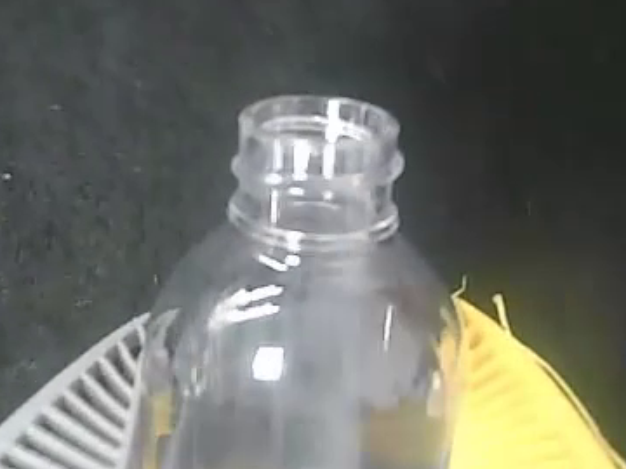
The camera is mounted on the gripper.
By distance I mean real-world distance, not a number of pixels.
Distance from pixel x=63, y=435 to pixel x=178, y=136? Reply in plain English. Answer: In the real scene, pixel x=178, y=136 and pixel x=63, y=435 are separated by 7.6 cm, point to point.
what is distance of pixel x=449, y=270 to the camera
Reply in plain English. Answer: The z-distance from the camera to pixel x=449, y=270 is 16.5 cm.
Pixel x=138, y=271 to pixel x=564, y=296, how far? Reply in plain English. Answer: The 3D distance between pixel x=138, y=271 and pixel x=564, y=296 comes to 8.9 cm.
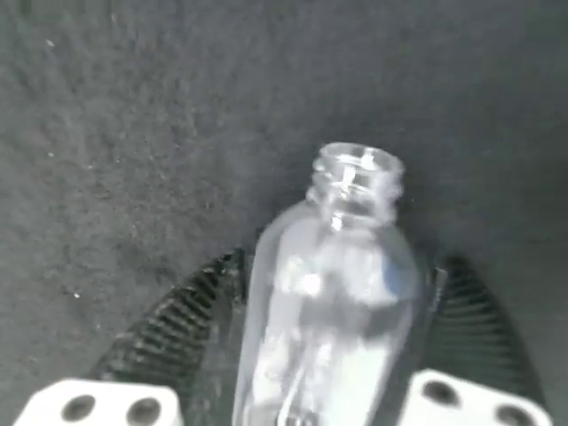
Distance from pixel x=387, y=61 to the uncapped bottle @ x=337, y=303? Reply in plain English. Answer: In the real scene, the uncapped bottle @ x=337, y=303 and pixel x=387, y=61 are separated by 6.1 cm, point to point.
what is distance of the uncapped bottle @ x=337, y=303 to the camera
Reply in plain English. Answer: The z-distance from the camera to the uncapped bottle @ x=337, y=303 is 10.6 cm.
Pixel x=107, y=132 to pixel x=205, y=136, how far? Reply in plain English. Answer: The 3D distance between pixel x=107, y=132 and pixel x=205, y=136 comes to 2.6 cm.
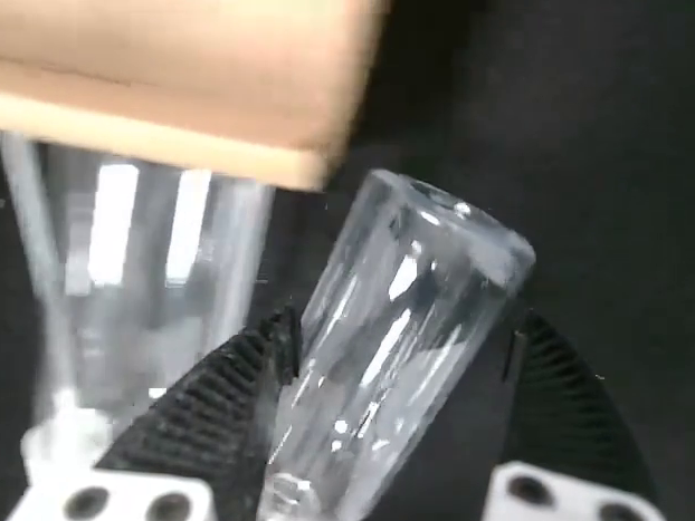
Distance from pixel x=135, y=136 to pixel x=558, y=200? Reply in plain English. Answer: In the real scene, pixel x=558, y=200 and pixel x=135, y=136 are separated by 10.8 cm, point to point.
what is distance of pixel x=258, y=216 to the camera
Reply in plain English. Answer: The z-distance from the camera to pixel x=258, y=216 is 13.9 cm.
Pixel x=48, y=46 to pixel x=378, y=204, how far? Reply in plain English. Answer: The 3D distance between pixel x=48, y=46 and pixel x=378, y=204 comes to 9.2 cm.
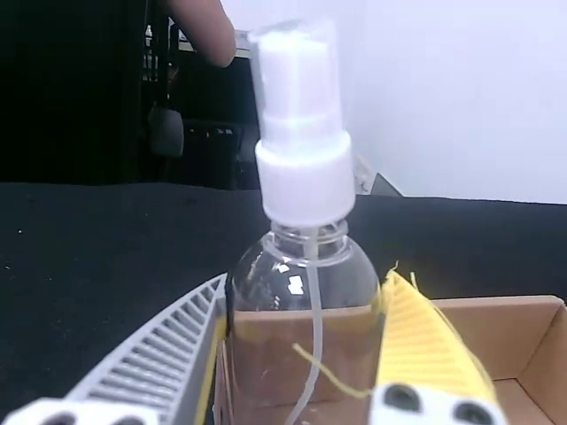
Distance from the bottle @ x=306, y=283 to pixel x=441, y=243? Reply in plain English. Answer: In the real scene, pixel x=441, y=243 and the bottle @ x=306, y=283 are separated by 27.5 cm, point to point.
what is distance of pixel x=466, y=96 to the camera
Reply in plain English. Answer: The z-distance from the camera to pixel x=466, y=96 is 92.5 cm.
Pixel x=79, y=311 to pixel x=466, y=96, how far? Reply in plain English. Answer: The 3D distance between pixel x=79, y=311 and pixel x=466, y=96 comes to 94.4 cm.
